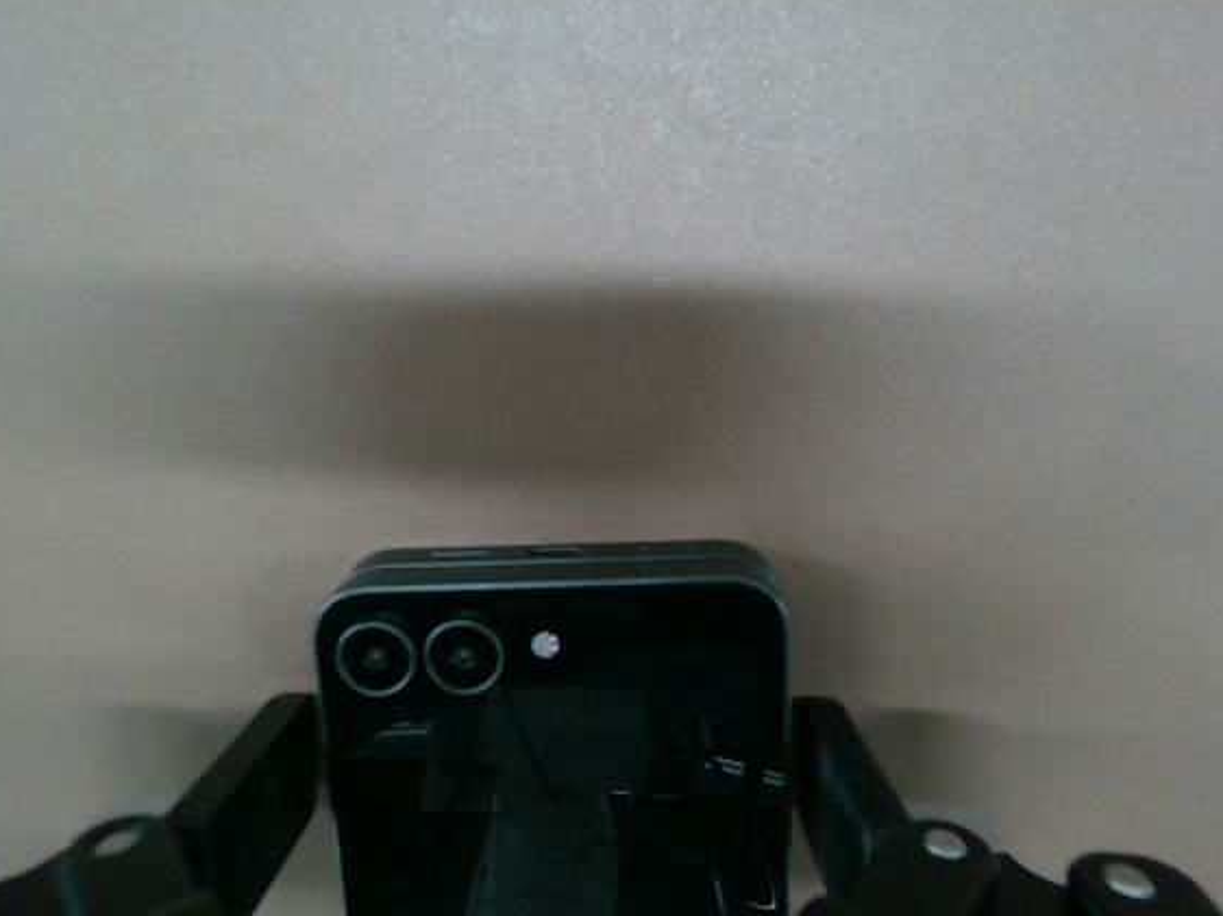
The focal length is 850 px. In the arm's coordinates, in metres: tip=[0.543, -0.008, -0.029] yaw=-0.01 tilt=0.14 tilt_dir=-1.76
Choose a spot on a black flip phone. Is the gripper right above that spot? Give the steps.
Black flip phone: pixel (556, 721)
Where the gripper would land: (554, 722)
Gap right in the picture: about 0.004 m
Gap up in the picture: about 0.021 m
Picture right, in the arm's axes = (cos(yaw), sin(yaw)) = (cos(-0.01), sin(-0.01)) = (1.000, -0.010)
Picture up, in the arm's axes = (-sin(yaw), cos(yaw)) = (0.010, 1.000)
Move = gap right * picture right + gap up * picture up = 0.004 * (1.000, -0.010) + 0.021 * (0.010, 1.000) = (0.004, 0.021) m
Goal = tip + move = (0.543, -0.008) + (0.004, 0.021) = (0.547, 0.013) m
Length of the move = sqrt(0.004^2 + 0.021^2) = 0.021 m
Lined up (within 0.02 m)? 0.021 >= 0.02, so no
